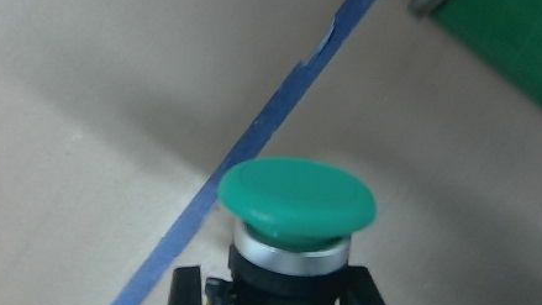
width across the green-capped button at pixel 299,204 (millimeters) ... 37
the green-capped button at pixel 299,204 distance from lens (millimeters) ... 139
